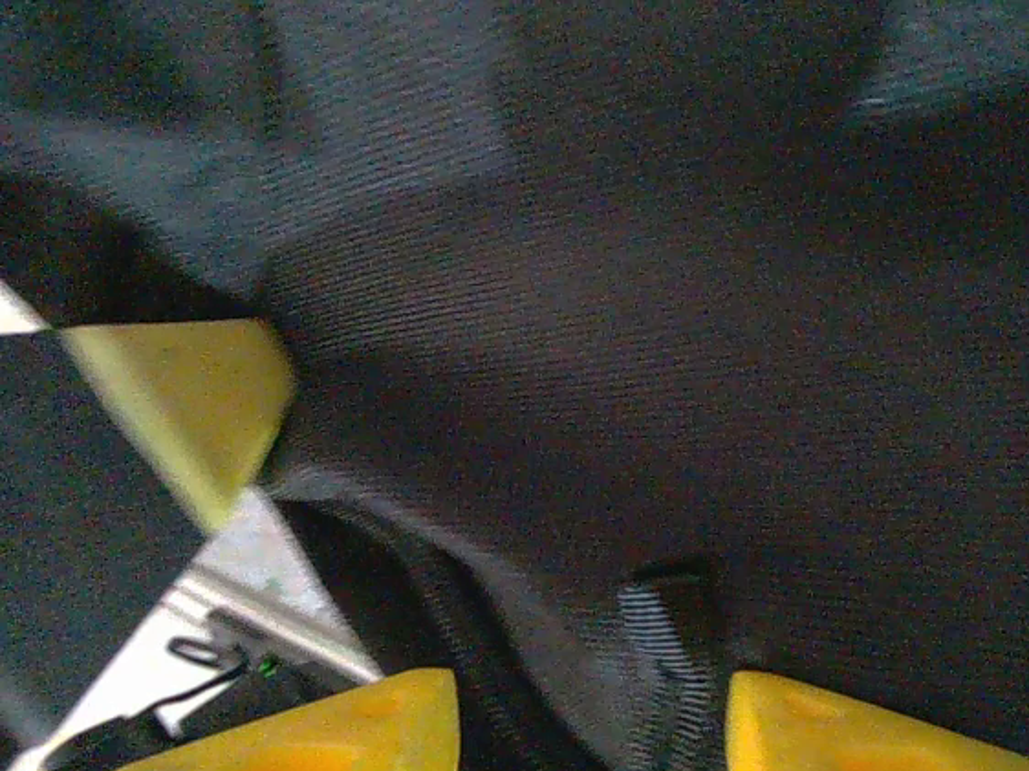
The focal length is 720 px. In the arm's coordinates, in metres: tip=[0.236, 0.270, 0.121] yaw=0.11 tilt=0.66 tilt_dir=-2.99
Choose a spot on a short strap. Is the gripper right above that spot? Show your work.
Short strap: pixel (665, 698)
Where the gripper would land: (626, 672)
Error right in the picture: about 0.006 m
Error up in the picture: about -0.001 m
Picture right, in the arm's axes = (cos(yaw), sin(yaw)) = (cos(0.11), sin(0.11)) = (0.994, 0.110)
Picture up, in the arm's axes = (-sin(yaw), cos(yaw)) = (-0.110, 0.994)
Move = error right * picture right + error up * picture up = 0.006 * (0.994, 0.110) + (-0.001) * (-0.110, 0.994) = (0.006, 0.000) m
New position = tip + move = (0.236, 0.270) + (0.006, 0.000) = (0.242, 0.270) m
Distance to move = sqrt(0.006^2 + 0.000^2) = 0.006 m
Lined up (within 0.02 m)? 0.006 < 0.02, so yes
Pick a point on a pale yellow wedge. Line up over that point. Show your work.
Pale yellow wedge: pixel (184, 405)
Where the gripper would land: (626, 672)
Error right in the picture: about -0.069 m
Error up in the picture: about 0.029 m
Picture right, in the arm's axes = (cos(yaw), sin(yaw)) = (cos(0.11), sin(0.11)) = (0.994, 0.110)
Picture up, in the arm's axes = (-sin(yaw), cos(yaw)) = (-0.110, 0.994)
Move = error right * picture right + error up * picture up = -0.069 * (0.994, 0.110) + 0.029 * (-0.110, 0.994) = (-0.072, 0.021) m
New position = tip + move = (0.236, 0.270) + (-0.072, 0.021) = (0.164, 0.291) m
Distance to move = sqrt((-0.072)^2 + 0.021^2) = 0.075 m
Lined up already (within 0.02 m)? 0.075 >= 0.02, so no
